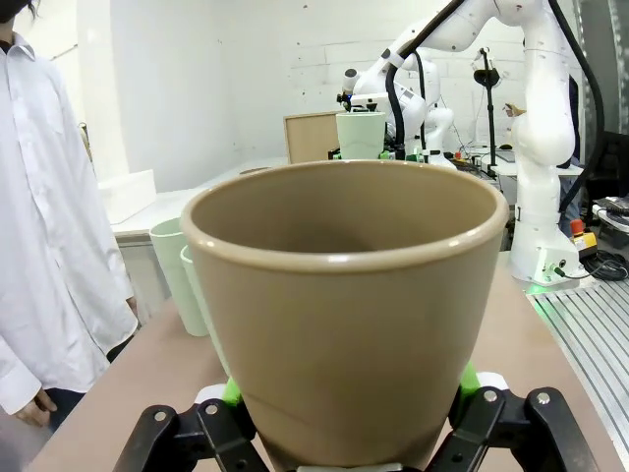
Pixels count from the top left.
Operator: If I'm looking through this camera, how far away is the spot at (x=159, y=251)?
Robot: approximately 0.426 m
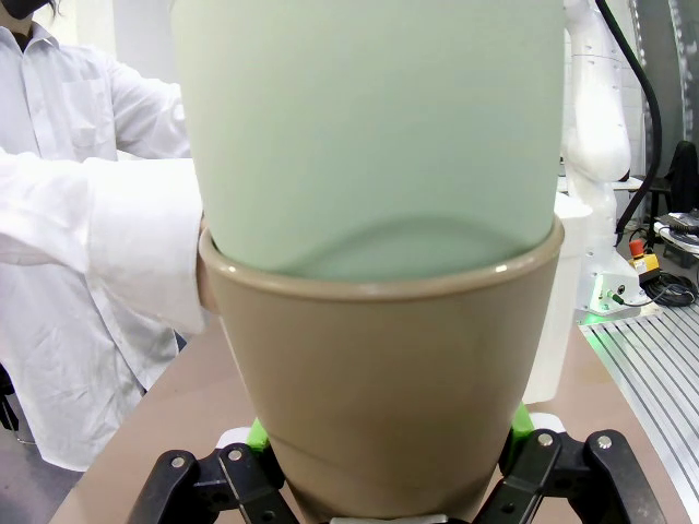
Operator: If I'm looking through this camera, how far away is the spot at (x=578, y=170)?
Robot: approximately 0.701 m
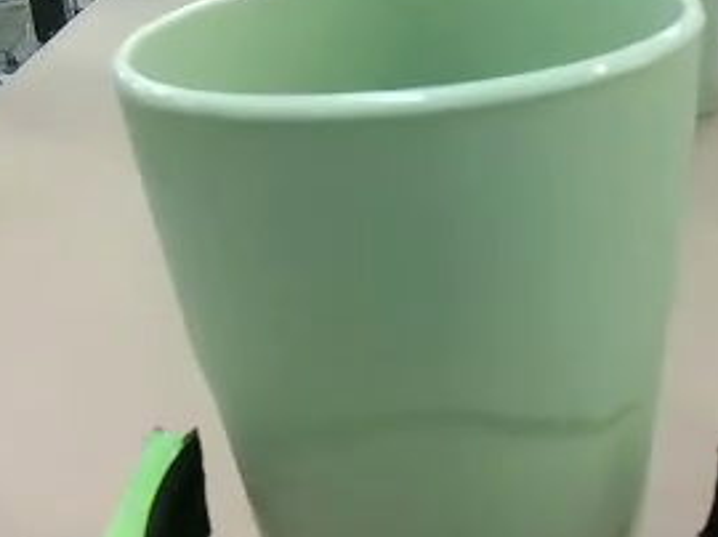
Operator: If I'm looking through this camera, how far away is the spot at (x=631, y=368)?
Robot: approximately 0.138 m
